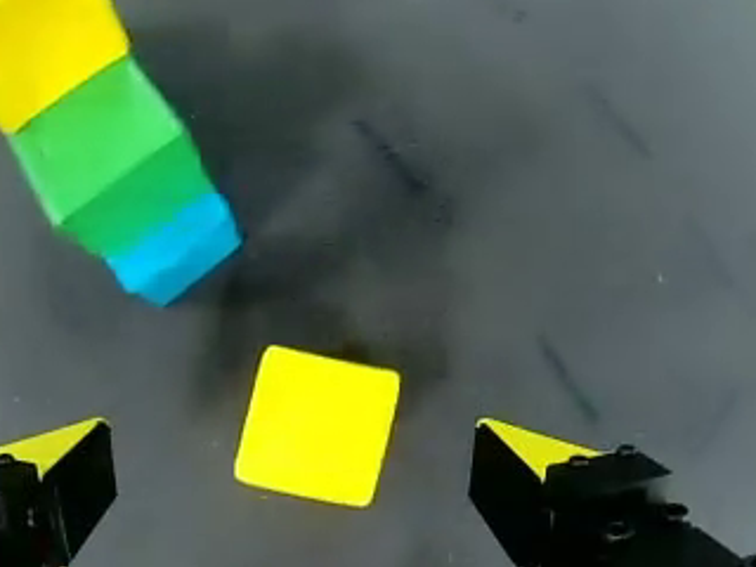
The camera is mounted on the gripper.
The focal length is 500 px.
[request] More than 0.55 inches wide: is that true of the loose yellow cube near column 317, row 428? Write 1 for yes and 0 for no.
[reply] 1
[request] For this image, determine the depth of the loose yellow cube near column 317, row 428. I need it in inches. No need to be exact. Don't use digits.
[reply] four inches
